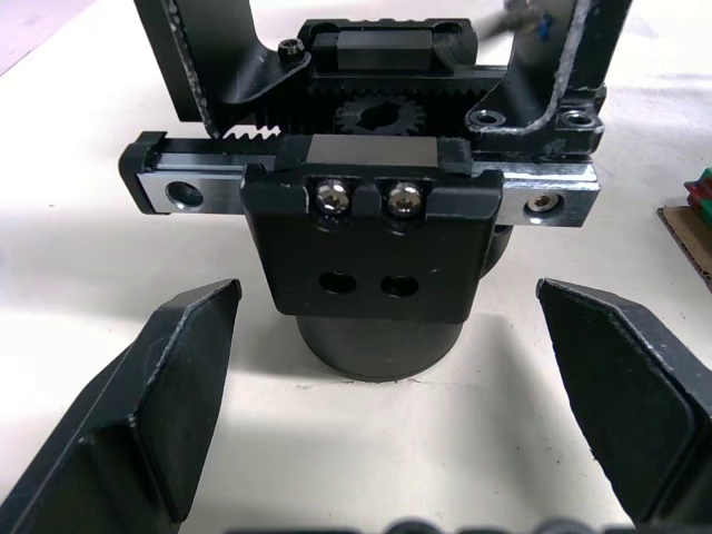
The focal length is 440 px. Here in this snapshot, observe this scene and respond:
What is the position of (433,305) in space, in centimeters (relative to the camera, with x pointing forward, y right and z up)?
(7.1, 1.2, -0.7)

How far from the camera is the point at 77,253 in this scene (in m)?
0.141

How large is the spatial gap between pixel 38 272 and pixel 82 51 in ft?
0.554

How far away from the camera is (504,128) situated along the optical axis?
6.4 centimetres

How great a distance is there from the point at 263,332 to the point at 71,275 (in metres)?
0.067

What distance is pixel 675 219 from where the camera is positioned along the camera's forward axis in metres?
0.139

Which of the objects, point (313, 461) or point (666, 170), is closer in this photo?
point (313, 461)

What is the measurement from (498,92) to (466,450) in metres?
0.075

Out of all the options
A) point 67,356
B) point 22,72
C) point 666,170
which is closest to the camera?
point 67,356

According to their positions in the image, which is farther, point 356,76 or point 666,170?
point 666,170

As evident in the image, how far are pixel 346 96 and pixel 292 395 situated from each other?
2.76 inches

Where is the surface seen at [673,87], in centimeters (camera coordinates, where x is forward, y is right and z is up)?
(18.7, 13.6, 7.6)

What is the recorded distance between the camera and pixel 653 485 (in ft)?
0.209

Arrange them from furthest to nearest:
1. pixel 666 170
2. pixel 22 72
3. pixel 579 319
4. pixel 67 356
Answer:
pixel 22 72 → pixel 666 170 → pixel 67 356 → pixel 579 319

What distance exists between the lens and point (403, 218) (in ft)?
0.202

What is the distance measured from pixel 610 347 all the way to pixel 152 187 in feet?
0.265

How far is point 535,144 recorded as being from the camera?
0.213 ft

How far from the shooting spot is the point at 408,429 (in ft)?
0.335

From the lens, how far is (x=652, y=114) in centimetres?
17.6

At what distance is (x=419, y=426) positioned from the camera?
0.102 meters

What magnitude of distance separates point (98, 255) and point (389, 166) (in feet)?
0.391

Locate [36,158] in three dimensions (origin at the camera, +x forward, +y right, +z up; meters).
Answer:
(0.180, -0.133, 0.044)

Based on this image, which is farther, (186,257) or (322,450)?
(186,257)
